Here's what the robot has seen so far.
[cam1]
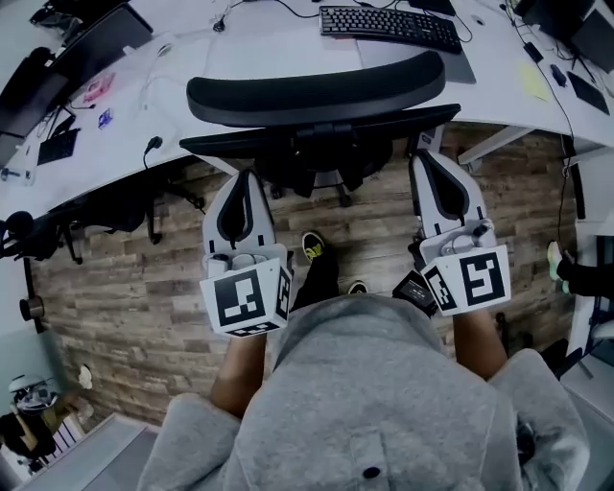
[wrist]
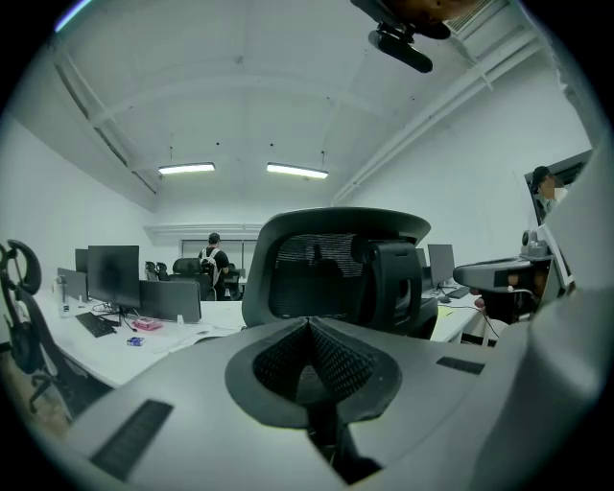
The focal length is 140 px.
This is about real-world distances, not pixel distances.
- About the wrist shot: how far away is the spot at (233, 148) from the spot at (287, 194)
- Around 1.83 m.
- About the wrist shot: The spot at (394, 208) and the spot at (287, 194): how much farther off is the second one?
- Around 1.47 m.
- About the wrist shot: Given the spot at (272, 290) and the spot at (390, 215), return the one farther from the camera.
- The spot at (272, 290).
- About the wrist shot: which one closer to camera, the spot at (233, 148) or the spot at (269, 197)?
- The spot at (233, 148).
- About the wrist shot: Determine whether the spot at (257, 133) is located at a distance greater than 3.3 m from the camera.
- No.
